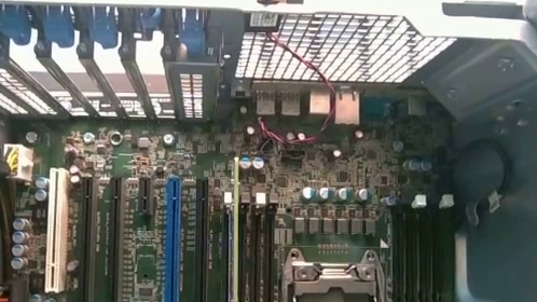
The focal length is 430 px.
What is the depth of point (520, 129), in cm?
25.1
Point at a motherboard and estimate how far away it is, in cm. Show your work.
Pixel: (180, 247)
Edge pixels: (26, 278), (452, 270)
Size in pixels = √((452 - 26)² + (278 - 270)²) = 426 px
Physical size ≈ 31.0 cm
Distance from the camera = focal length × physical size / size in pixels = 430 × 31.0 / 426 = 31.3 cm
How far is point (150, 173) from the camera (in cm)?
31.1
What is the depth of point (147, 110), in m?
0.29
